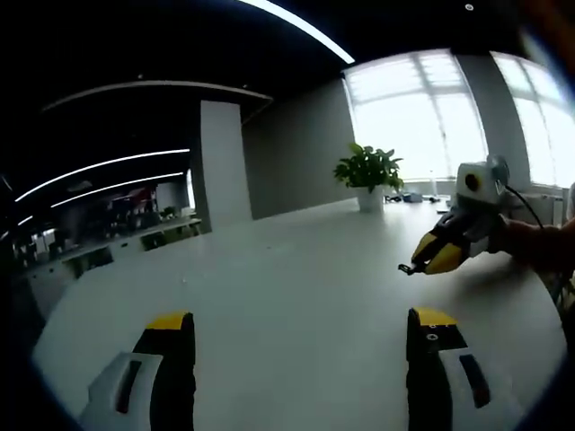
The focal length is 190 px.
Is the gap between the camera and pixel column 292, row 146 smaller than 340cm? yes
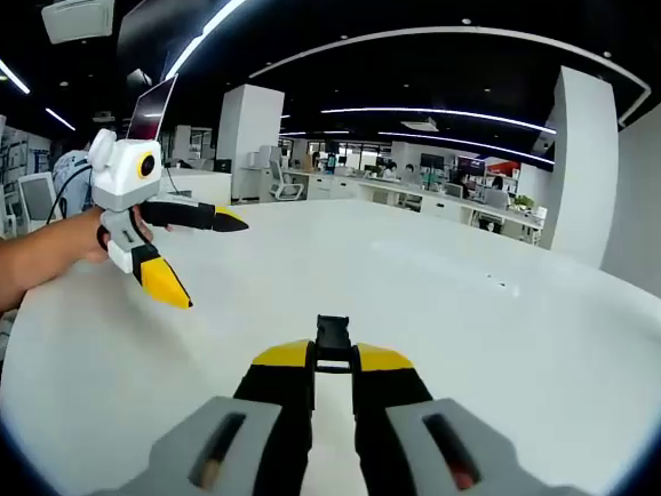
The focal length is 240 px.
Is the gap between the camera and pixel column 408, row 136 smaller than 190cm? no
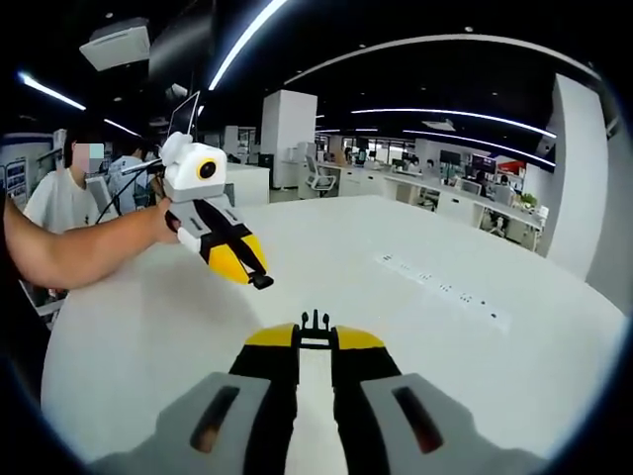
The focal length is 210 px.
Is the gap between the camera and pixel column 446, row 297 smaller than 21cm? no
